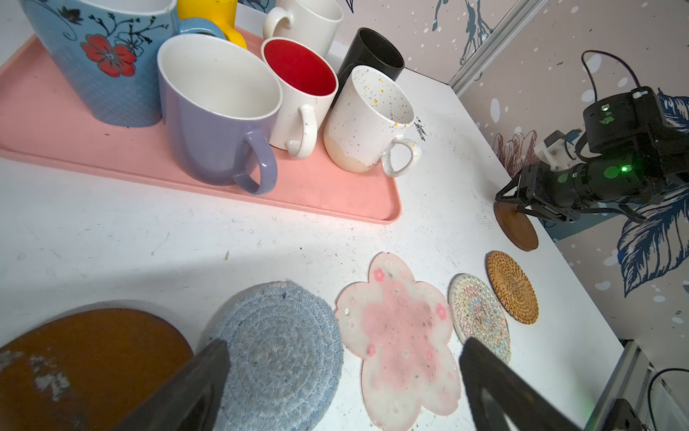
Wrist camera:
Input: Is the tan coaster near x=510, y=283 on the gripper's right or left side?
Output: right
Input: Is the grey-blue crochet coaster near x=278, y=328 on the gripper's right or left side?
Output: left
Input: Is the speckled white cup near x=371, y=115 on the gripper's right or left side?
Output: right
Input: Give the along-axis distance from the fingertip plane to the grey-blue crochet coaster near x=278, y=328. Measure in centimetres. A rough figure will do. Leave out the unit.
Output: 7
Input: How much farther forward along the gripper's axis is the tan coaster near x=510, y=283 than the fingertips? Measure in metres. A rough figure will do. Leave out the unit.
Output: 0.23
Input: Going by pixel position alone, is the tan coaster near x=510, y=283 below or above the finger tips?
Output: above
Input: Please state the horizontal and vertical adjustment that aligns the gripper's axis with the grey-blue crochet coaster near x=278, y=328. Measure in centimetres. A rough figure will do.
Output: 5 left, 8 down
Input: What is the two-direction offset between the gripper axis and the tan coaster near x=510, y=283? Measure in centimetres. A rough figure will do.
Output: 27 right, 18 down
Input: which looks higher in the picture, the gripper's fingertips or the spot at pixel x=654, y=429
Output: the gripper's fingertips
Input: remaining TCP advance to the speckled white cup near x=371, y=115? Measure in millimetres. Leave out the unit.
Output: 207
